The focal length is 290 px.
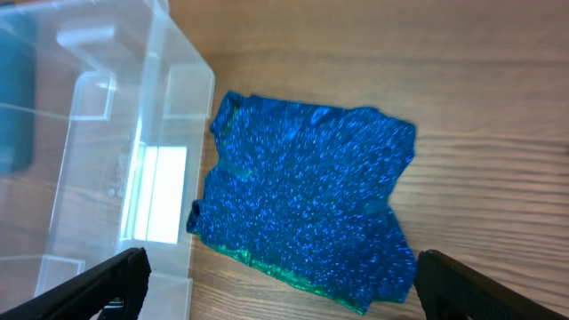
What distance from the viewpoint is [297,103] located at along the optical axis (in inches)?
12.64

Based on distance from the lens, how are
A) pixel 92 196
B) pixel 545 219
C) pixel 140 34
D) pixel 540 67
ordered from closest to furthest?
pixel 545 219
pixel 540 67
pixel 140 34
pixel 92 196

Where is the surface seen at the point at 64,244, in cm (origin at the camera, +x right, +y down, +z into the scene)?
(-31.8, 12.6, 41.7)

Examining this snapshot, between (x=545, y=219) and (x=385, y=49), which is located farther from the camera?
(x=385, y=49)

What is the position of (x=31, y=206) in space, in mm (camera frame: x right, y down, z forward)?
(-394, 75, 449)

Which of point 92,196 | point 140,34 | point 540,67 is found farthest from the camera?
point 92,196

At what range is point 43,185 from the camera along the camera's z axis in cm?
45.0

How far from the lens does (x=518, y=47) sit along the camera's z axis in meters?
0.304

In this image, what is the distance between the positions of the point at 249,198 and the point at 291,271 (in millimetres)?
88

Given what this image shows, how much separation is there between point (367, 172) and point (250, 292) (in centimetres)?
19.2

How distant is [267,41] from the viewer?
386mm

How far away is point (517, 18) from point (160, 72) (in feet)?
1.232

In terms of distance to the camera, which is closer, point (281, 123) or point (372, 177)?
point (372, 177)

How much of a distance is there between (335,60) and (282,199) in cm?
18.4

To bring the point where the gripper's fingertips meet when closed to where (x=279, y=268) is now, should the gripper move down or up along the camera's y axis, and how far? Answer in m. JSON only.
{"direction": "down", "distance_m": 0.079}

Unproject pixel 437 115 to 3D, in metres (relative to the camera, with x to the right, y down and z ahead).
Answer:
(0.170, -0.048, 0.313)

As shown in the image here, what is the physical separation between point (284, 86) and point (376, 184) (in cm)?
17.0

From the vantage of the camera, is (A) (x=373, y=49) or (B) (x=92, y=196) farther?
(B) (x=92, y=196)

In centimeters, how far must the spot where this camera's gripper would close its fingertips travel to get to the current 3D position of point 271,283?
25.8

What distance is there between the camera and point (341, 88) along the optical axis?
1.138 feet

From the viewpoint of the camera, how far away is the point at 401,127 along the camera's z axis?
11.15 inches

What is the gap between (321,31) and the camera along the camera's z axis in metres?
0.367

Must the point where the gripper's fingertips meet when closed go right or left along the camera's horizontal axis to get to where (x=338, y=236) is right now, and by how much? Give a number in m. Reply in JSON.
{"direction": "right", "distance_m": 0.057}

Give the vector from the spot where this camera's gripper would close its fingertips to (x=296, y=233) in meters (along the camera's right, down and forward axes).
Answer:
(0.015, 0.043, 0.206)

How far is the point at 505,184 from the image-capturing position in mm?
285

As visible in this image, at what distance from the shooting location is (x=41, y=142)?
18.23 inches

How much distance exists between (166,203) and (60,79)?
0.254 metres
